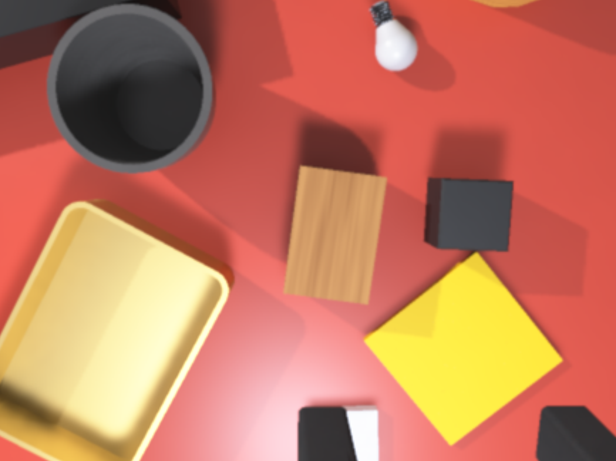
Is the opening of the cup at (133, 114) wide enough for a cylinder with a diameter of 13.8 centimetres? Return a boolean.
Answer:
false
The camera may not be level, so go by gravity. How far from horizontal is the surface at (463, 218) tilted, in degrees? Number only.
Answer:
0
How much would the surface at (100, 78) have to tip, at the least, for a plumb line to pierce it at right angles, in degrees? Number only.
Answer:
79
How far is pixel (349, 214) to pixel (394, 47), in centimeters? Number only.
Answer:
10.8
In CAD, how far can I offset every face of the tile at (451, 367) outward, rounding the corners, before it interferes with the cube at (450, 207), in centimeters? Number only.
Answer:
0.5
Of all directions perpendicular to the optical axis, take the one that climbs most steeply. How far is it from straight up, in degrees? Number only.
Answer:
84
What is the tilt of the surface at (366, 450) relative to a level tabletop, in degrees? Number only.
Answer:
0
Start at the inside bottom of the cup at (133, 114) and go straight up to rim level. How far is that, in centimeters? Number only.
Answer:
7.4
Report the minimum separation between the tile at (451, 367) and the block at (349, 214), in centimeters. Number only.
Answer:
2.7
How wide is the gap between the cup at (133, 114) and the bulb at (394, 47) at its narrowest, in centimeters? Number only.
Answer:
10.6
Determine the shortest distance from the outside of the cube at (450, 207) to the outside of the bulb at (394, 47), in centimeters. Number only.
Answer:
7.2
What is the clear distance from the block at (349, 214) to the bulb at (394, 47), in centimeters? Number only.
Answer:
6.9
